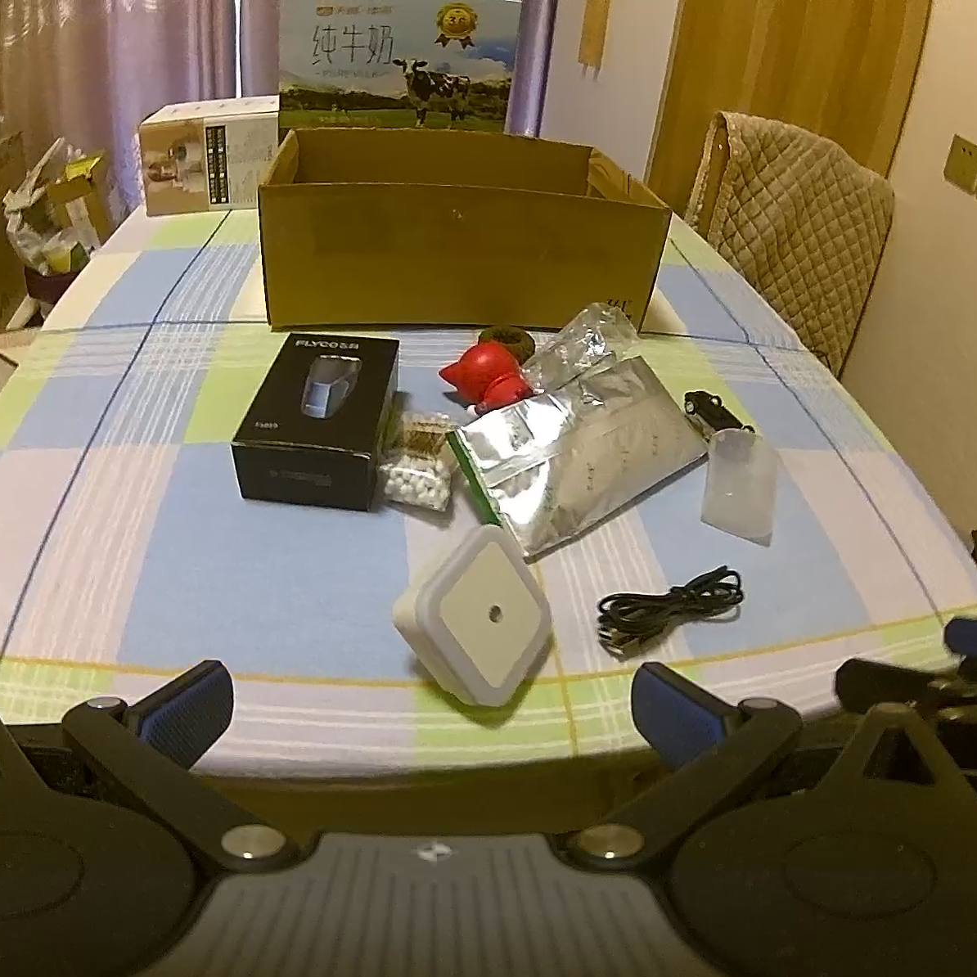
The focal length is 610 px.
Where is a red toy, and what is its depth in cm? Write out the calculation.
Pixel: (488, 378)
Opposite edges: (465, 398), (515, 360)
Apparent span = sqrt((515 - 465)**2 + (398 - 360)**2) = 63 px
True span ~ 4.3 cm
Depth = focal length * true span / apparent span = 610 * 4.3 / 63 = 41.6 cm
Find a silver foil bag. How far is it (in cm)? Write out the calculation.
Pixel: (552, 463)
Opposite edges: (546, 392), (611, 512)
Apparent span = sqrt((611 - 546)**2 + (512 - 392)**2) = 136 px
True span ~ 8.1 cm
Depth = focal length * true span / apparent span = 610 * 8.1 / 136 = 36.3 cm
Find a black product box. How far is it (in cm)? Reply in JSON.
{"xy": [311, 437], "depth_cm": 32.7}
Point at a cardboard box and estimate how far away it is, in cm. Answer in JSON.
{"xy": [379, 227], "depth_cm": 43.1}
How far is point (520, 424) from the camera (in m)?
0.346
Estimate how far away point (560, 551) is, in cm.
34.2
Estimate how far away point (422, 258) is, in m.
0.457
